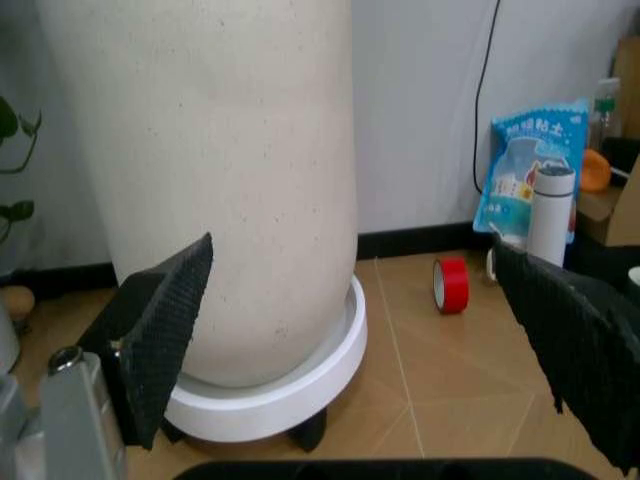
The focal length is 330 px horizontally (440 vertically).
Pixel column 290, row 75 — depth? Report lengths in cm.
Approximately 36.2 centimetres

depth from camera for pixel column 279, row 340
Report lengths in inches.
Approximately 17.6 inches

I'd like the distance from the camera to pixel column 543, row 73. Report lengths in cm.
Approximately 82.0 centimetres

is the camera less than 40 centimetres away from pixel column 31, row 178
No

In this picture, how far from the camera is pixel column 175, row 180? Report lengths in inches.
Approximately 14.2 inches

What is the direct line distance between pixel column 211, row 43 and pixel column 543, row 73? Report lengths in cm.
Approximately 86.2 centimetres

